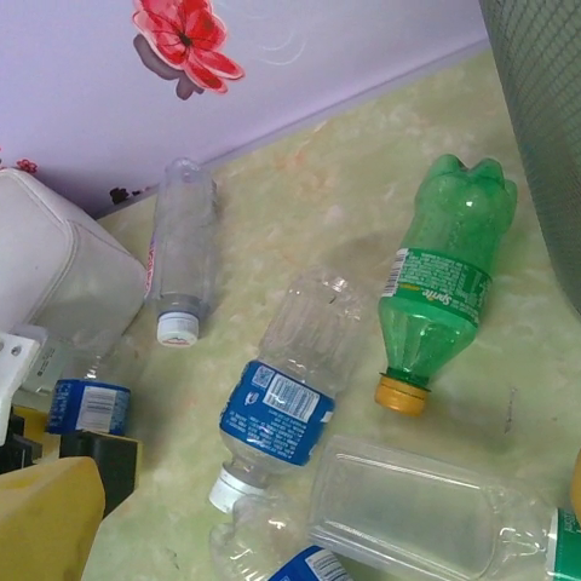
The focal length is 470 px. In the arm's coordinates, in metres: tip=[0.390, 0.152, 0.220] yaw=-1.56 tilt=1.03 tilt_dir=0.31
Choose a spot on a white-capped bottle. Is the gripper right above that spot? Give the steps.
White-capped bottle: at (182, 254)
Where the gripper would land: (487, 523)
Gap right in the picture ≈ -0.216 m
Gap up in the picture ≈ 0.217 m
Picture right, in the arm's axes = (cos(yaw), sin(yaw)) = (cos(-1.56), sin(-1.56)) = (0.011, -1.000)
Picture up, in the arm's axes = (-sin(yaw), cos(yaw)) = (1.000, 0.011)
Move = gap right · picture right + gap up · picture up = -0.216 · (0.011, -1.000) + 0.217 · (1.000, 0.011) = (0.215, 0.218) m
Goal = tip + move = (0.390, 0.152) + (0.215, 0.218) = (0.605, 0.370) m
Length of the move = √(0.215² + 0.218²) = 0.306 m
Lined up (within 0.02 m)? 0.306 ≥ 0.02, so no
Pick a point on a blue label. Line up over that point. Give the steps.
Blue label: at (272, 412)
Where the gripper would land: (487, 523)
Gap right in the picture ≈ -0.109 m
Gap up in the picture ≈ 0.063 m
Picture right, in the arm's axes = (cos(yaw), sin(yaw)) = (cos(-1.56), sin(-1.56)) = (0.011, -1.000)
Picture up, in the arm's axes = (-sin(yaw), cos(yaw)) = (1.000, 0.011)
Move = gap right · picture right + gap up · picture up = -0.109 · (0.011, -1.000) + 0.063 · (1.000, 0.011) = (0.062, 0.110) m
Goal = tip + move = (0.390, 0.152) + (0.062, 0.110) = (0.452, 0.262) m
Length of the move = √(0.062² + 0.110²) = 0.126 m
Lined up to begin with (within 0.02 m)? 0.126 ≥ 0.02, so no
